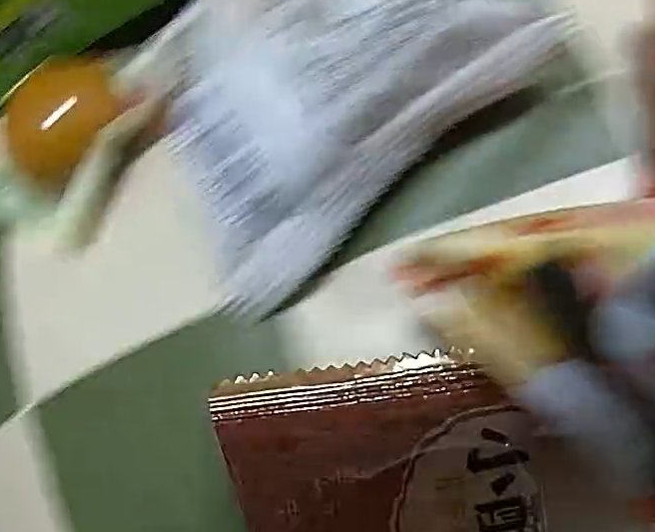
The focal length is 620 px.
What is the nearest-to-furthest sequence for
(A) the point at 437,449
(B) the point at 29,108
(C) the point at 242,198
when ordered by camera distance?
(A) the point at 437,449
(C) the point at 242,198
(B) the point at 29,108

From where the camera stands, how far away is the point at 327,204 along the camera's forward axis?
0.379ft

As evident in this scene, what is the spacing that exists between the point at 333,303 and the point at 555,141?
5.3 cm

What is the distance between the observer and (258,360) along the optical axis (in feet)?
0.403

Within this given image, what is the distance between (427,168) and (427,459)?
5.6 cm

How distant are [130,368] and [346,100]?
0.074 m

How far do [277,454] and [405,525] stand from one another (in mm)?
24

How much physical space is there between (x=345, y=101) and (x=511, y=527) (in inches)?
3.26

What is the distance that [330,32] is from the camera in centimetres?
12.2

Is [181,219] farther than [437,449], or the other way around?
[181,219]

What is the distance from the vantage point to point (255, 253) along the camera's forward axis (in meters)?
0.119

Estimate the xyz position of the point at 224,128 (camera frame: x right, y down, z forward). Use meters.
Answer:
(-0.022, -0.029, 0.127)

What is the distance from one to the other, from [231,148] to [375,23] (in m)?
0.038

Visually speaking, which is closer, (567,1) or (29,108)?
(567,1)

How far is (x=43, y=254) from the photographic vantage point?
0.150 metres

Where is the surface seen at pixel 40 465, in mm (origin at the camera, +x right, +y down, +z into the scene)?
(-73, 45, 137)

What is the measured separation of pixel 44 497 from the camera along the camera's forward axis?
0.135 m

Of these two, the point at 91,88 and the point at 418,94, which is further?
the point at 91,88

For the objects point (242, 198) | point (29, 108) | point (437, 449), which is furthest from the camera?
point (29, 108)

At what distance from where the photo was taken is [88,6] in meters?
0.161

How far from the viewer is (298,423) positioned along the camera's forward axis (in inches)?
3.83

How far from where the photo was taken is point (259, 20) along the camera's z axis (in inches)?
5.16

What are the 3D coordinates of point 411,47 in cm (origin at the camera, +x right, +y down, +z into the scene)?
(1.5, -4.3, 11.4)
